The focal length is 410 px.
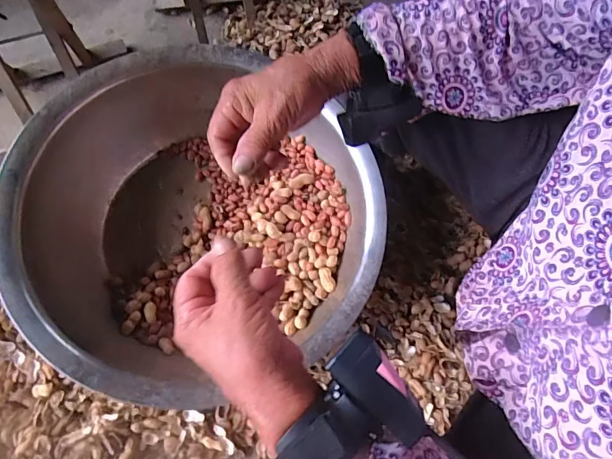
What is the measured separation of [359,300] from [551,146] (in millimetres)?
266

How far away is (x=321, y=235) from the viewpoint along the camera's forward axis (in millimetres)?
593

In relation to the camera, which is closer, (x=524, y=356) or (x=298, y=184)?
(x=524, y=356)

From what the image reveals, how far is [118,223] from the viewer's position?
631 mm

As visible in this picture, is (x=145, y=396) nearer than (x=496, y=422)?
No

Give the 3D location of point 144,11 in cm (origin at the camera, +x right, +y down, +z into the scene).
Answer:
(-37.0, -50.2, 94.0)

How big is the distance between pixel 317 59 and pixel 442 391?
47.8 cm

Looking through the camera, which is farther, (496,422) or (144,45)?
(144,45)

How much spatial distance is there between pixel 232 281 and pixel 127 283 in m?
0.408

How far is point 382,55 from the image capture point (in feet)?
1.080

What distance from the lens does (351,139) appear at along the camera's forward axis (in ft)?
1.186

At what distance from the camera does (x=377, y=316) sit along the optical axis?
0.616 m

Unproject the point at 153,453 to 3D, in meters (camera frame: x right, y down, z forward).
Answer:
(-0.215, 0.316, 0.612)

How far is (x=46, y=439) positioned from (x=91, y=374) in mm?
248

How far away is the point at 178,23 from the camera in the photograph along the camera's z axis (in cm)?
94.9

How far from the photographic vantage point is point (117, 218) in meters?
0.631

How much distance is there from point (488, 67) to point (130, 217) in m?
0.526

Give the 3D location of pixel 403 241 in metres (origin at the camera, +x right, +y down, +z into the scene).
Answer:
(0.167, 0.021, 0.707)

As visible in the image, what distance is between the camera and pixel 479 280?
38.3 cm

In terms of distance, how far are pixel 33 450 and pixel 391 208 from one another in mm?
636

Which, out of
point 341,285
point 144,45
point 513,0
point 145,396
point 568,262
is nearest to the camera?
point 568,262

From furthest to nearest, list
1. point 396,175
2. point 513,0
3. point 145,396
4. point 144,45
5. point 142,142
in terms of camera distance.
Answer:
1. point 144,45
2. point 396,175
3. point 142,142
4. point 145,396
5. point 513,0

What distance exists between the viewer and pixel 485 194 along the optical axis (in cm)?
43.5
